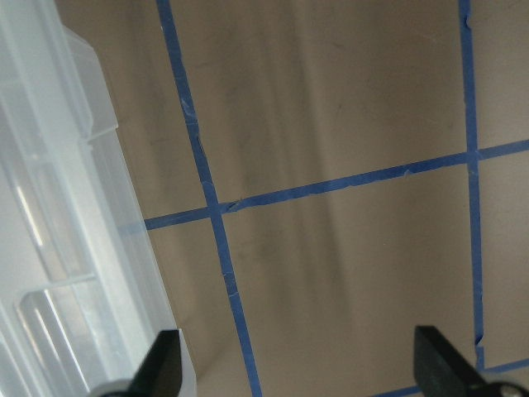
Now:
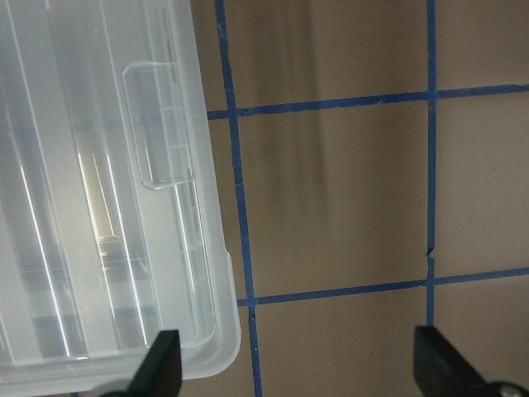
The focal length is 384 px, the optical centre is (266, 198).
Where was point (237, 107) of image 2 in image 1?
[220, 202]
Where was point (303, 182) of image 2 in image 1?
[315, 281]
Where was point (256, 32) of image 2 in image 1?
[234, 104]
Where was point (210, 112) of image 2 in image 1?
[185, 213]
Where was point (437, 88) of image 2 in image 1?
[479, 147]
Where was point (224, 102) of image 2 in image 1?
[202, 199]
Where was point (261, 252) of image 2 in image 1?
[271, 369]
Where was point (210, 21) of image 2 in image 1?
[169, 96]
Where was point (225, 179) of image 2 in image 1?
[214, 290]
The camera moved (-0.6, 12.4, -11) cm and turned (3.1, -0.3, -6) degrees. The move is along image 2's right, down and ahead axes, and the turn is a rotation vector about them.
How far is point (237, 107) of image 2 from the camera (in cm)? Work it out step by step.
Match in image 1: (220, 202)
Lens distortion: small
Without the rotation = (220, 202) rotated by (-3.1, 0.3, 6) degrees = (221, 218)
Disparity in y = 218 - 107 = 111 px
Pixels from centre = 218 - 198 = 20 px
Depth = (focal length · move down - pixels from centre · move ahead) / disparity = (384 · 12.4 - 20 · (-11)) / 111 = (4761.6 - (-220)) / 111 = 4981.6 / 111 = 44.9 cm
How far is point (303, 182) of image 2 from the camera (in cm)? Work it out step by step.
Match in image 1: (315, 281)
Lens distortion: small
Without the rotation = (315, 281) rotated by (-3.1, 0.3, 6) degrees = (308, 308)
Disparity in y = 308 - 182 = 126 px
Pixels from centre = 308 - 198 = 110 px
Depth = (focal length · move down - pixels from centre · move ahead) / disparity = (384 · 12.4 - 110 · (-11)) / 126 = (4761.6 - (-1210)) / 126 = 5971.6 / 126 = 47.4 cm
